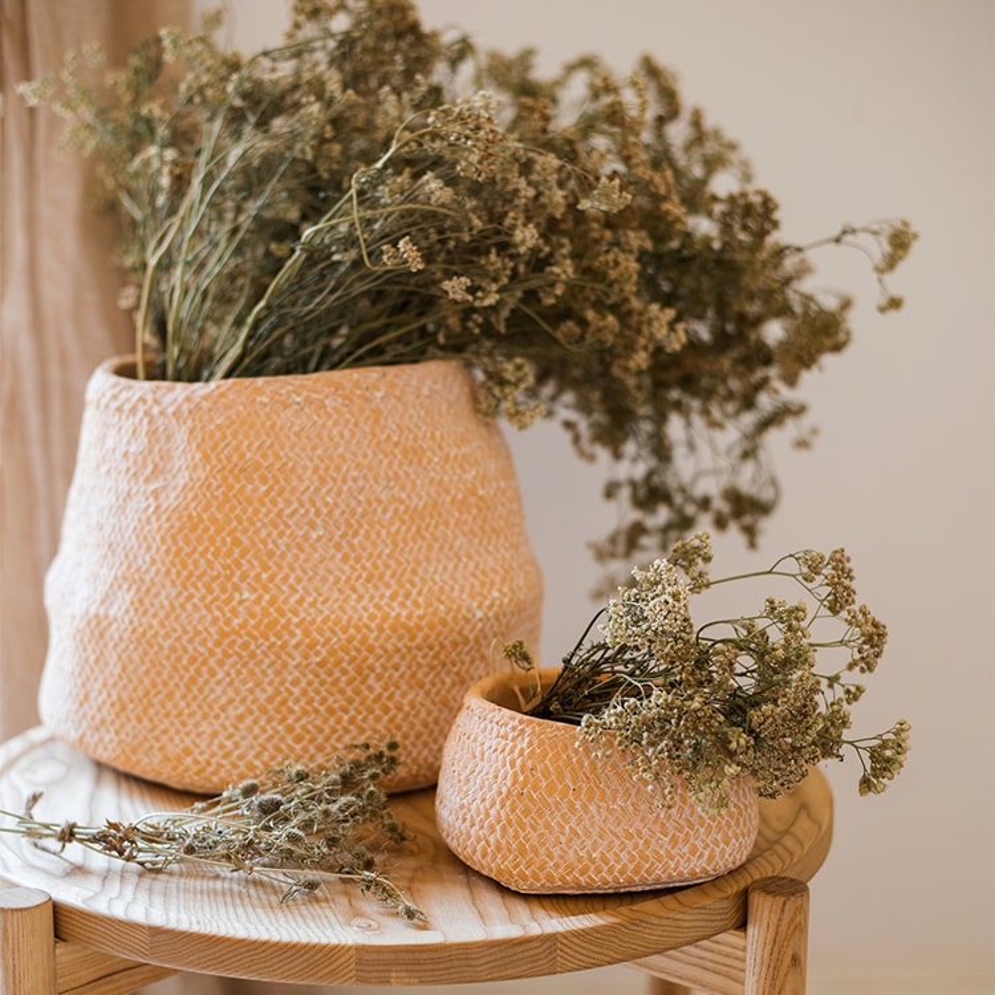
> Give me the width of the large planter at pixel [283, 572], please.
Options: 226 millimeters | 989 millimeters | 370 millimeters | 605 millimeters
226 millimeters
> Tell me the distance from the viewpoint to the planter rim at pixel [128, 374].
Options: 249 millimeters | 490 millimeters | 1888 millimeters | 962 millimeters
962 millimeters
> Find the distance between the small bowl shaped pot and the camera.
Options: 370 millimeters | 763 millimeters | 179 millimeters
763 millimeters
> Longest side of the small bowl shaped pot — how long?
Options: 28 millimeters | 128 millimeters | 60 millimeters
128 millimeters
